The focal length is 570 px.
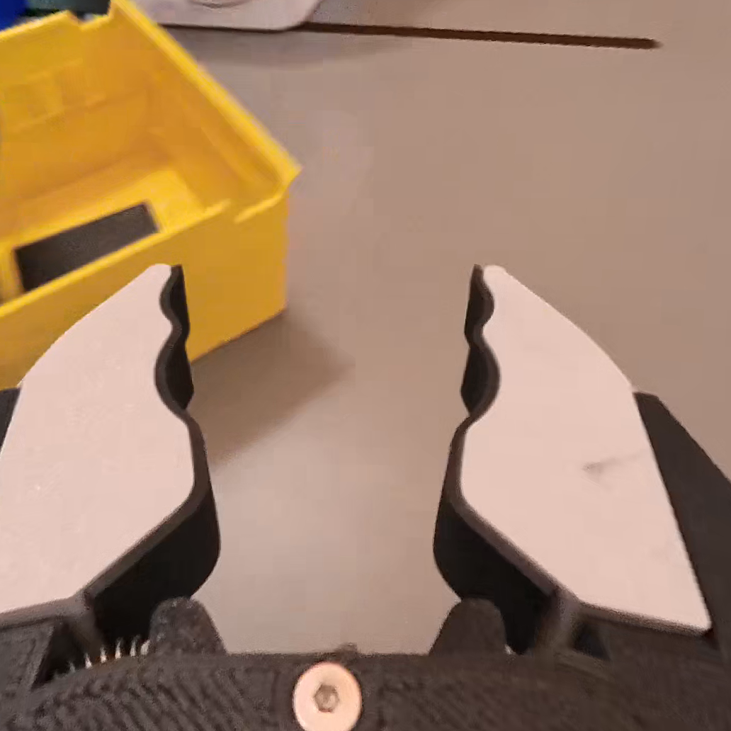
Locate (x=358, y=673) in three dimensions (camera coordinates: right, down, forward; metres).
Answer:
(-0.001, 0.027, 0.056)

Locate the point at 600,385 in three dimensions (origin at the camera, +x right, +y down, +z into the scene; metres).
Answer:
(0.037, 0.002, 0.095)

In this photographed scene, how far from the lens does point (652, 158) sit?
38.9 centimetres

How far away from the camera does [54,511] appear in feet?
0.23

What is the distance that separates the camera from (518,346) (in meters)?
0.10

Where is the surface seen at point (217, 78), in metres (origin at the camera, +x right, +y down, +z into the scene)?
(-0.137, -0.265, 0.486)

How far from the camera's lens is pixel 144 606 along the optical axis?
0.07m

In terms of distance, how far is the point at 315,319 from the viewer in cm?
32.1

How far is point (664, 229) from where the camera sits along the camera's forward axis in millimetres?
350

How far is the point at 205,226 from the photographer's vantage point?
0.23 metres

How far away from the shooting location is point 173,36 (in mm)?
542

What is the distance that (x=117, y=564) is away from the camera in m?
0.07
